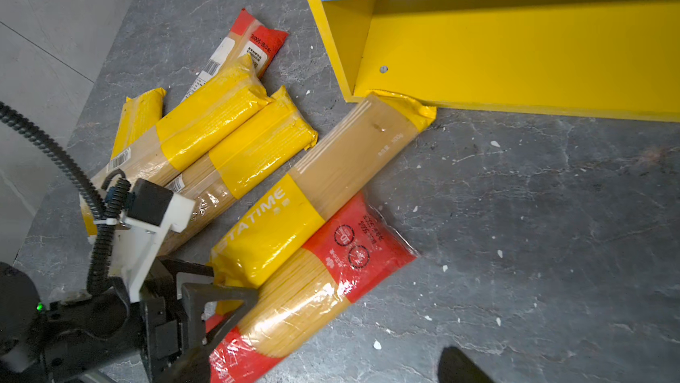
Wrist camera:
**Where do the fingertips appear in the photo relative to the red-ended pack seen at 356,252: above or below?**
below

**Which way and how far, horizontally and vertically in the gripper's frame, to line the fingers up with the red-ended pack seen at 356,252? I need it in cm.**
3.2 cm to the right, 7.2 cm down

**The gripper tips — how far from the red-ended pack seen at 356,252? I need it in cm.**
17.3 cm

